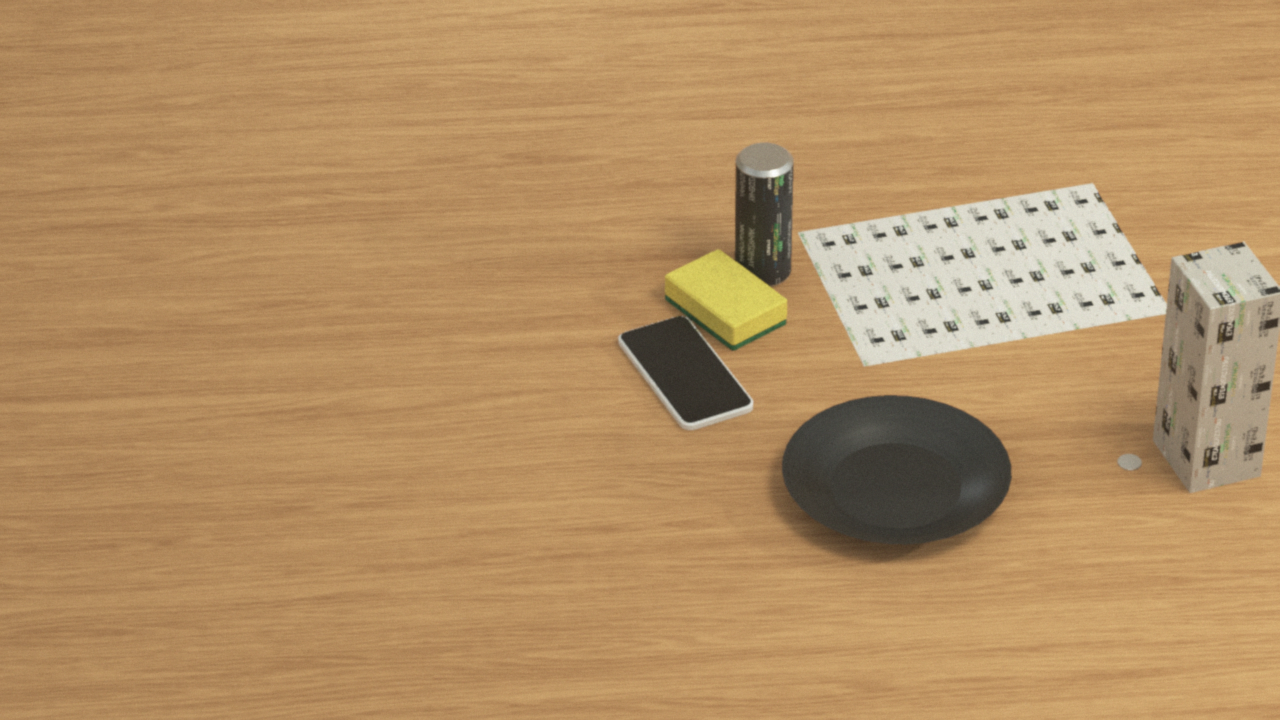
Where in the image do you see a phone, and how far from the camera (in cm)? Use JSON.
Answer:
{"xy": [685, 373], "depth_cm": 331.2}

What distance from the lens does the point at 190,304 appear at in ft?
11.192

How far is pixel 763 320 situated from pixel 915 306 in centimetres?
15.0

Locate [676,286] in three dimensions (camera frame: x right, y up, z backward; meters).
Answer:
(0.034, 0.068, -3.382)

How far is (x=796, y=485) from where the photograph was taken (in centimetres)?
317.3

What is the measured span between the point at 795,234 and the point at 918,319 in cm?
17.1

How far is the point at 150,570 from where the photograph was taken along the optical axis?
312.5cm

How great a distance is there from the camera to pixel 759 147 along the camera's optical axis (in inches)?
132.59

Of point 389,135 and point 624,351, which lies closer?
point 624,351

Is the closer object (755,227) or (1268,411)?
(1268,411)

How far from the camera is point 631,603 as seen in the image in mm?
3087

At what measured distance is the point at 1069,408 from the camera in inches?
129.18

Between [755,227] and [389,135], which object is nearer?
[755,227]

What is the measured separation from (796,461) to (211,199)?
691mm

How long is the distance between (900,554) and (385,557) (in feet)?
1.442

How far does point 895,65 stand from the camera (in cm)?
370.7

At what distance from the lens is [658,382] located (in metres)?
3.302

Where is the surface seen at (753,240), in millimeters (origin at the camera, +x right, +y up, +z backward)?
(105, 110, -3386)

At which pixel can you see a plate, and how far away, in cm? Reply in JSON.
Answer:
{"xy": [896, 469], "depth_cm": 321.2}
